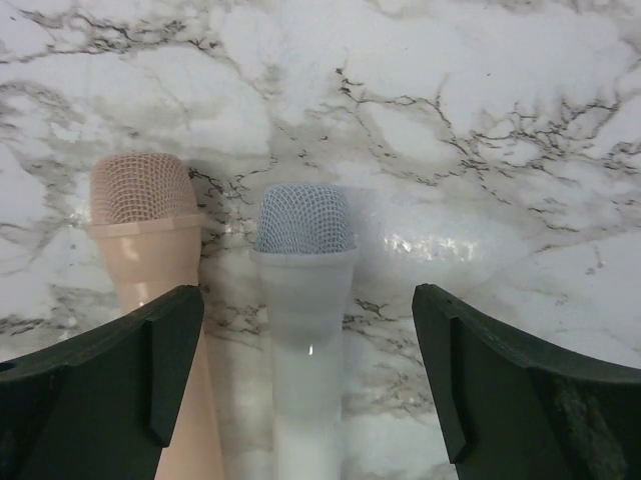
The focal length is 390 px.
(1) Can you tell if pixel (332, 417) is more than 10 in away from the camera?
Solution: no
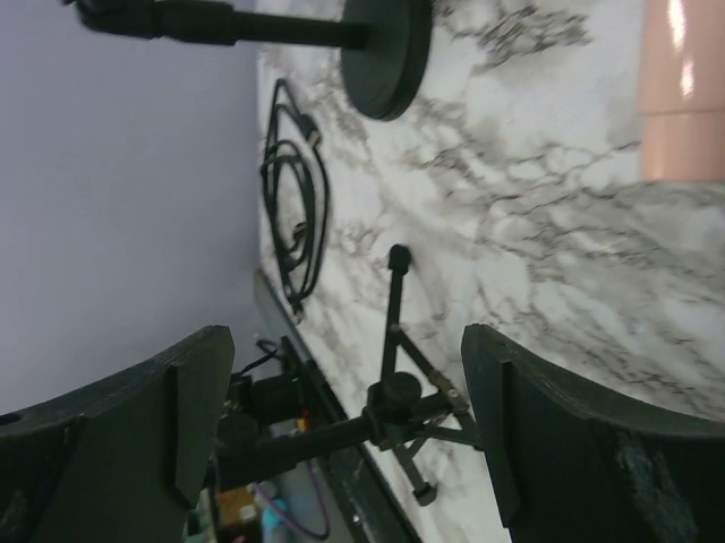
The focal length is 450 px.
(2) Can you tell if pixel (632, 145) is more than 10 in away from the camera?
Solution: no
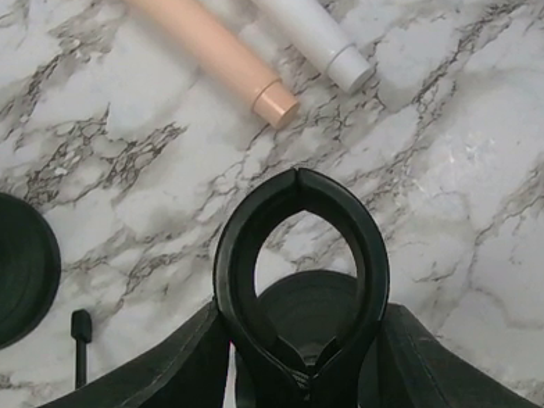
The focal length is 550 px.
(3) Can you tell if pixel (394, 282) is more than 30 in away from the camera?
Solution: no
